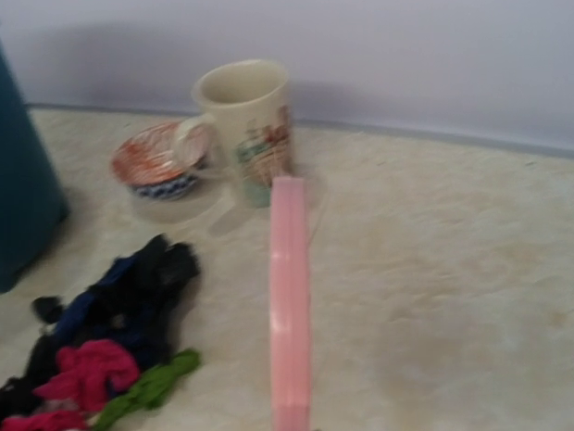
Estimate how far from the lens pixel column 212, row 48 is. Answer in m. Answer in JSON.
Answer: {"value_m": 0.626}
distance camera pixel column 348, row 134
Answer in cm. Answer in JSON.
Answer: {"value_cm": 60.3}
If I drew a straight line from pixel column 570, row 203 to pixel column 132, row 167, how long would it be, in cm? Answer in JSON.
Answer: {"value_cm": 50.5}
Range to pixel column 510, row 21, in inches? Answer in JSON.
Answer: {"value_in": 18.6}
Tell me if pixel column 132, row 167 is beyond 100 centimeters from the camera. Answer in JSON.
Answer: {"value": false}
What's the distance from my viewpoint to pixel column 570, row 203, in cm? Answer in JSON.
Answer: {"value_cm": 46.9}
